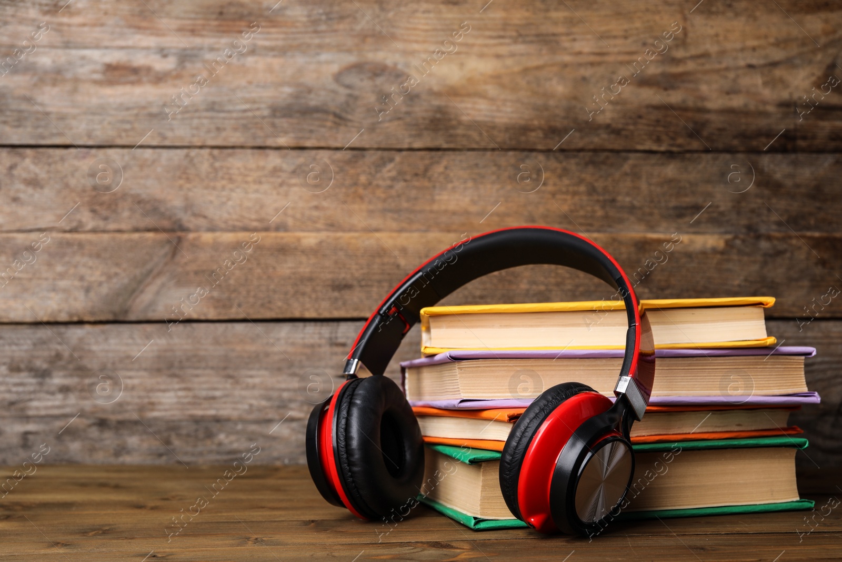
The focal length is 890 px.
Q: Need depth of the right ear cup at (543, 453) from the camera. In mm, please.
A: That's 372 millimetres.
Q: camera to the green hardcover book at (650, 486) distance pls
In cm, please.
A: It's roughly 43.3 centimetres from the lens.
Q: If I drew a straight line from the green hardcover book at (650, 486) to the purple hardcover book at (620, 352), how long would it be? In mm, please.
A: Looks like 67 millimetres.
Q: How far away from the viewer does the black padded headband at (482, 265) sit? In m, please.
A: Around 0.472 metres.
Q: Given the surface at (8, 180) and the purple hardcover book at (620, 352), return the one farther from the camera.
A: That would be the surface at (8, 180).
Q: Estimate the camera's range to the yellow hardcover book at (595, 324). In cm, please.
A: Its depth is about 44.2 centimetres.
